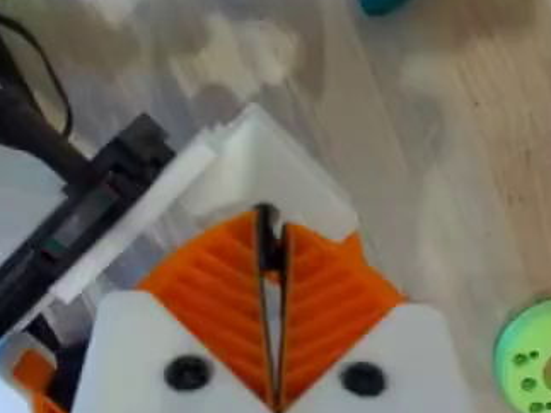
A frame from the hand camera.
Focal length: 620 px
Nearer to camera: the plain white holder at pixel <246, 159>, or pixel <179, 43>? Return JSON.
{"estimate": "plain white holder at pixel <246, 159>"}

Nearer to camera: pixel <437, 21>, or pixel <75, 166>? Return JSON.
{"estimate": "pixel <75, 166>"}

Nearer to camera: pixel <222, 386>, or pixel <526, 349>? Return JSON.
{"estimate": "pixel <222, 386>"}

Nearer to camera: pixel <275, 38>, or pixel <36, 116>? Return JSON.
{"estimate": "pixel <36, 116>"}

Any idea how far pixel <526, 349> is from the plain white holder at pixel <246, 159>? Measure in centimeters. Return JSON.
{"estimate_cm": 27.3}

